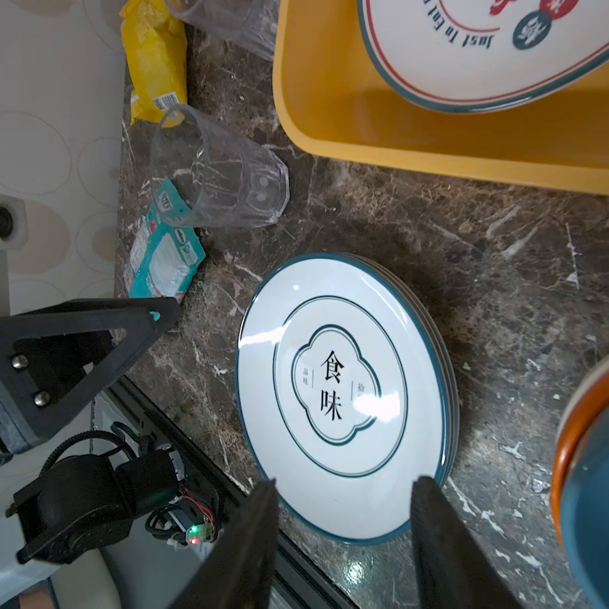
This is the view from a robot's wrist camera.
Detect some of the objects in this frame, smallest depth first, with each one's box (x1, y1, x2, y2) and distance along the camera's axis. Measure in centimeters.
1. white plate: [346, 254, 459, 479], 20.5 cm
2. clear plastic cup: [149, 105, 289, 227], 25.5 cm
3. white plate: [236, 254, 451, 544], 26.3 cm
4. yellow snack packet: [120, 0, 187, 124], 36.4 cm
5. teal snack packet: [123, 179, 206, 301], 40.5 cm

